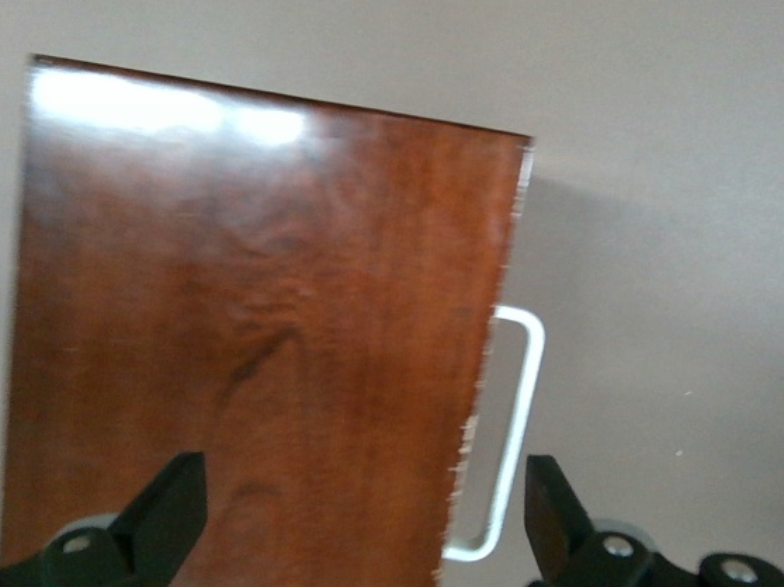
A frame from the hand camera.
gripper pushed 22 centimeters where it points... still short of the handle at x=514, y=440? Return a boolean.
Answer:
False
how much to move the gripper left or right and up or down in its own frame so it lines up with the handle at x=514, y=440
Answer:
Right 8.1 centimeters, down 5.3 centimeters.
